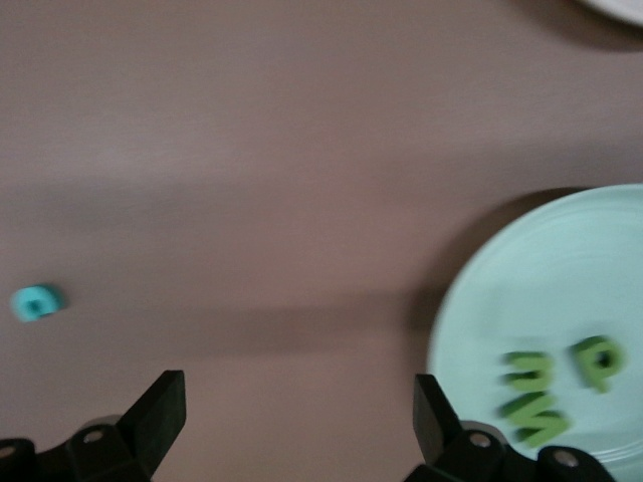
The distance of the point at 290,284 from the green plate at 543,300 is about 15.2 centimeters.
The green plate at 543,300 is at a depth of 23.0 centimeters.
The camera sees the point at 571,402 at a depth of 24.1 centimeters.
